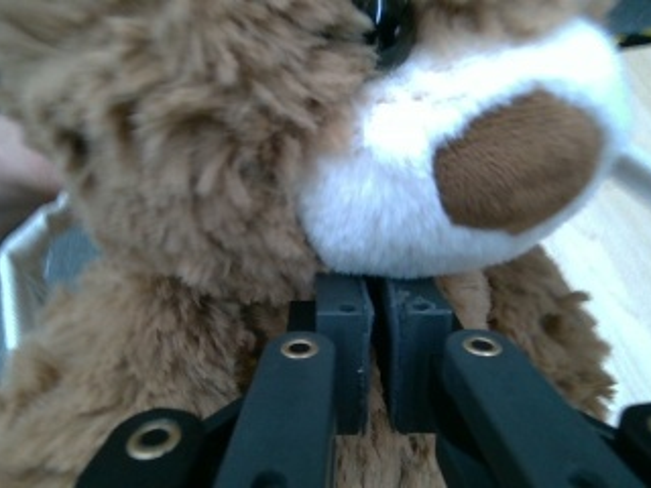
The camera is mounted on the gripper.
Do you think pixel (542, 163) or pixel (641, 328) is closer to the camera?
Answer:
pixel (542, 163)
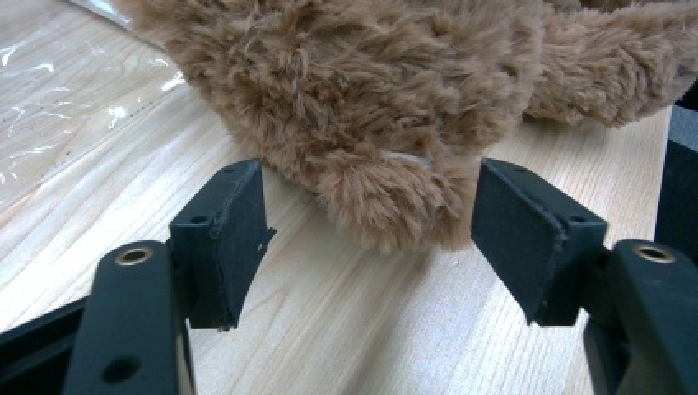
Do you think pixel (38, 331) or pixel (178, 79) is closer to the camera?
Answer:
pixel (38, 331)
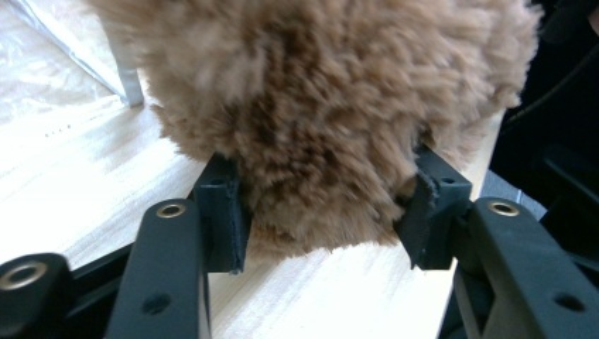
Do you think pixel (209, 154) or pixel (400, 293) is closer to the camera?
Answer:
pixel (209, 154)
